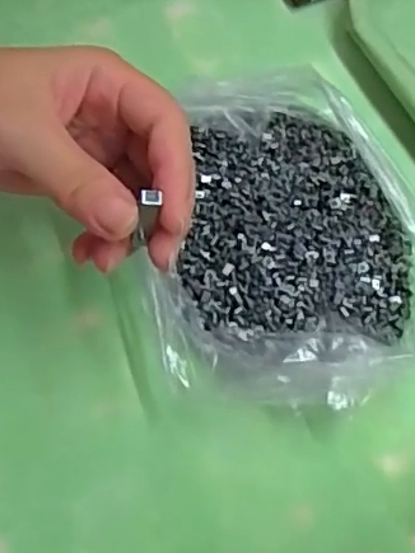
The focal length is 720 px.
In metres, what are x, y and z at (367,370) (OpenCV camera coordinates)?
(0.061, 0.035, 0.283)

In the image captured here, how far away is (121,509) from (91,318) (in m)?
0.08

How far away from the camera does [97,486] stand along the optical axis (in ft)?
1.00

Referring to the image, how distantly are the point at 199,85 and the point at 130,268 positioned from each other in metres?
0.09

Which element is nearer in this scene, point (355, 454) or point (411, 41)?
point (355, 454)

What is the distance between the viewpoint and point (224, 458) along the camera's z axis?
306 mm

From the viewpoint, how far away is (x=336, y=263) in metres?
0.31

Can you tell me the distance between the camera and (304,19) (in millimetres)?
372

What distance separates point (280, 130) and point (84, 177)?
0.12 m

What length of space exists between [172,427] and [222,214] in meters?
0.09

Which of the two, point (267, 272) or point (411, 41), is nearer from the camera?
point (267, 272)

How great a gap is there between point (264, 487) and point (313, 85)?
0.17 metres

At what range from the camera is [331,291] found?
30.9 cm

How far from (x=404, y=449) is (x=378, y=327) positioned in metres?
0.05

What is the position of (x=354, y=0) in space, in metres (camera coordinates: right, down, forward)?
(0.075, -0.141, 0.349)

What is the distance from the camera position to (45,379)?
1.056 ft

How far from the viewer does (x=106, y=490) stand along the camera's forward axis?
30.6cm

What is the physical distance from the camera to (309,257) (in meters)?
0.31

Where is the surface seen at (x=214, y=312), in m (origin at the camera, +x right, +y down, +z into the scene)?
(0.003, 0.014, 0.311)

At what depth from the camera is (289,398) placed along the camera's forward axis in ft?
0.98
